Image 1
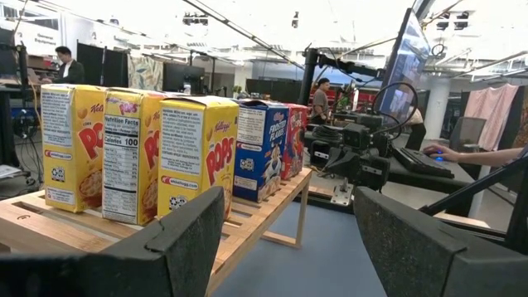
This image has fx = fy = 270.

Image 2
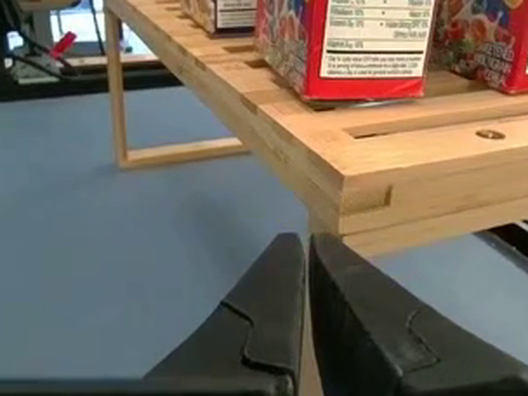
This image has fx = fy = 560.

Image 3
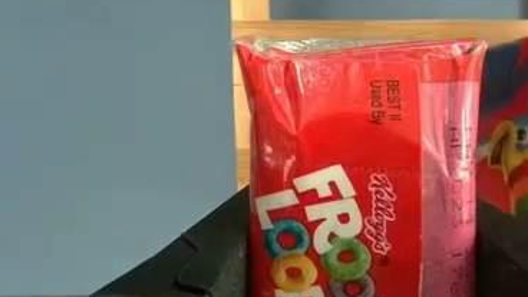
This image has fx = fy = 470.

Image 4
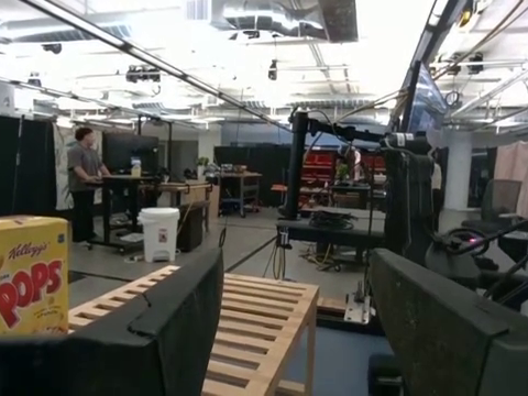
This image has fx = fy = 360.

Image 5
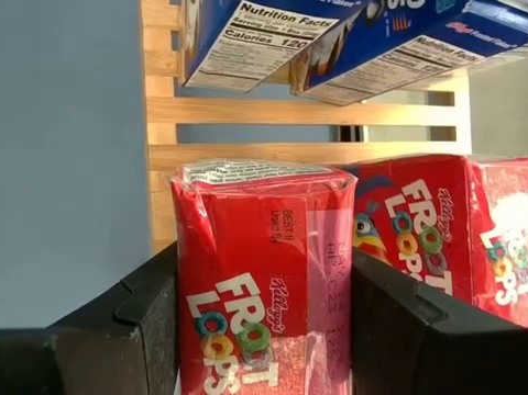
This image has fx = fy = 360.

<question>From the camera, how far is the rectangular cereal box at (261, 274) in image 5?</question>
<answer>around 8.2 cm</answer>
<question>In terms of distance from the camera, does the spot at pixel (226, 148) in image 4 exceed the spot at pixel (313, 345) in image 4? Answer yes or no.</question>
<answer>yes</answer>
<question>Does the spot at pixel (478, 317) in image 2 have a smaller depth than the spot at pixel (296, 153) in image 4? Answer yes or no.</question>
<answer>yes</answer>
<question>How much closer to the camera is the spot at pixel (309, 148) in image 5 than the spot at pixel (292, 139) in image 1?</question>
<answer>16.9 cm</answer>
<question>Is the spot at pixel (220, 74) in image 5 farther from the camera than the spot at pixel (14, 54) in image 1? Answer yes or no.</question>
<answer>no</answer>
